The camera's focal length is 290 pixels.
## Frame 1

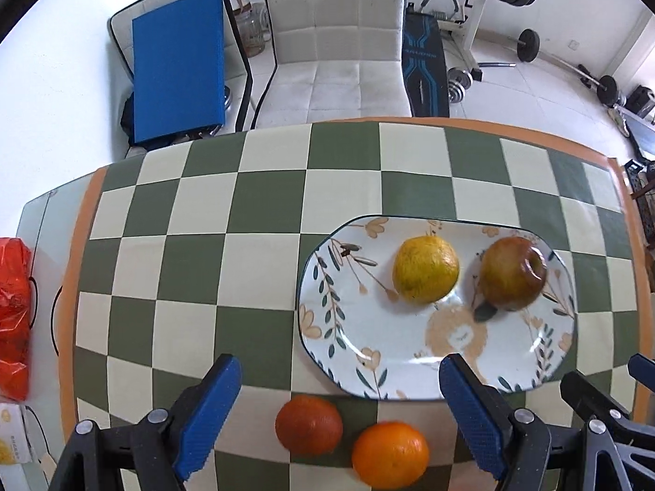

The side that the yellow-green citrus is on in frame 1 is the right.
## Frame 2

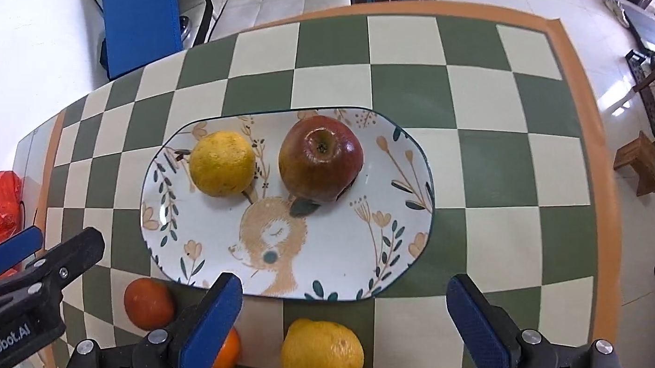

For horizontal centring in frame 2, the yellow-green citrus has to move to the right.
